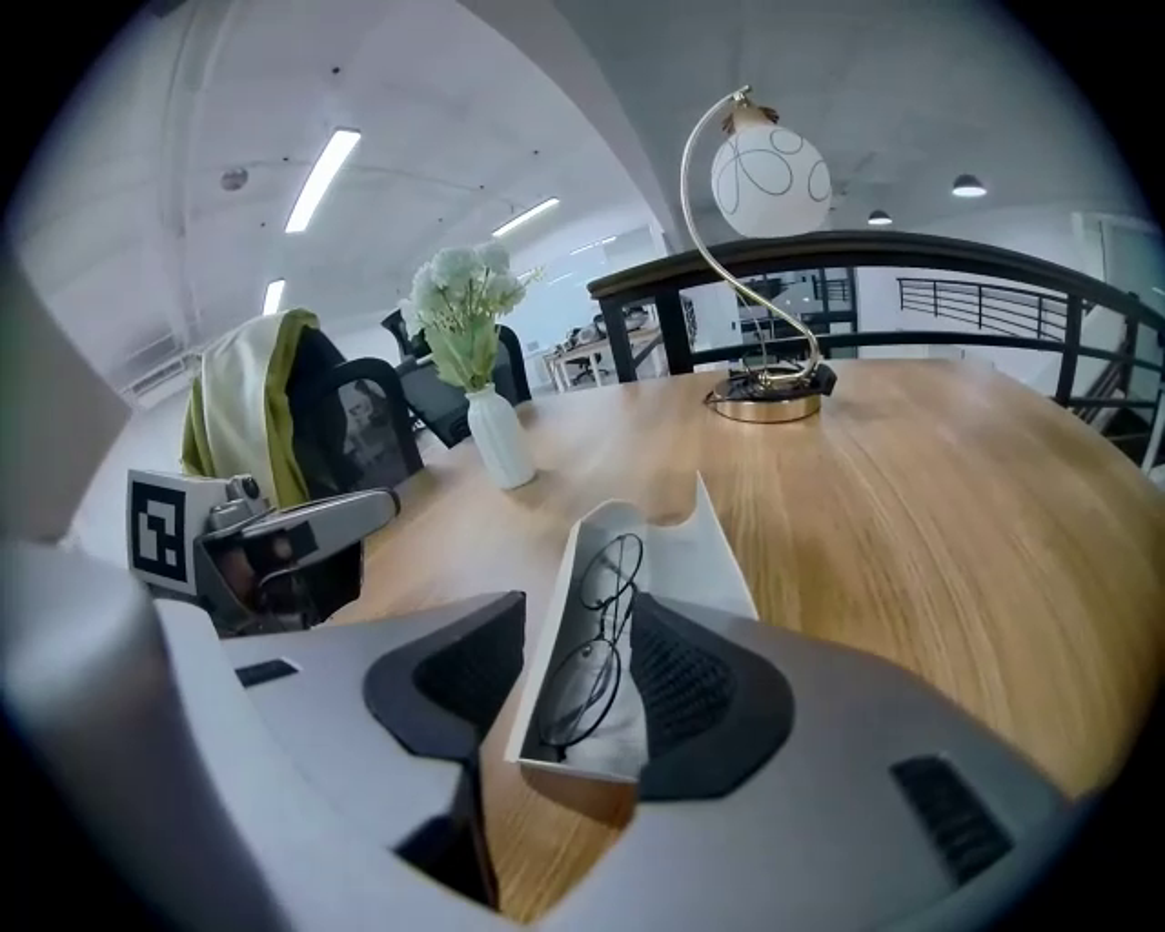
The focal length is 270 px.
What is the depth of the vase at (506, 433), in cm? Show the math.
Real size ≈ 5.8 cm
Opposite edges: (477, 444), (522, 428)
Apparent size = √((522 - 477)² + (444 - 428)²) = 48 px
Distance = focal length × real size / apparent size = 270 × 5.8 / 48 = 32.6 cm
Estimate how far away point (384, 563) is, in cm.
26.7
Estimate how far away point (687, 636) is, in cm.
6.7
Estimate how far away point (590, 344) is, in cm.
224.9
